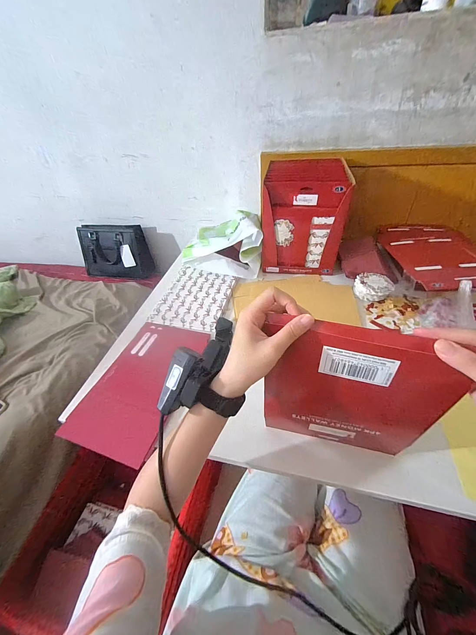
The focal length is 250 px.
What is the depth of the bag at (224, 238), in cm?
77.8
